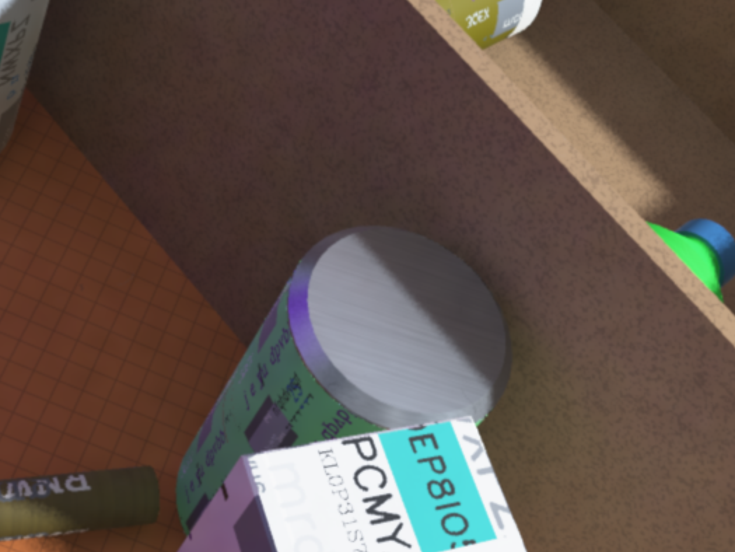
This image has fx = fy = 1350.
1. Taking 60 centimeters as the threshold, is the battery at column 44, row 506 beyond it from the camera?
nope
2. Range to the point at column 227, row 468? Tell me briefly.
39.9 centimeters.
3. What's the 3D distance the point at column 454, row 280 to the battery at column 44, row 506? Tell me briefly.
roughly 14.2 centimeters
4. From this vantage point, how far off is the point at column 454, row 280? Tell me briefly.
I'd say 37.7 centimeters.
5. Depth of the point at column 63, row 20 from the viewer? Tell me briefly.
The camera is 47.9 centimeters from the point at column 63, row 20.
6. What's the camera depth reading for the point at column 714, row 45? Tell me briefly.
About 64.0 centimeters from the camera.
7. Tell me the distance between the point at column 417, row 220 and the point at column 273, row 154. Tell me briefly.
They're about 6.0 centimeters apart.
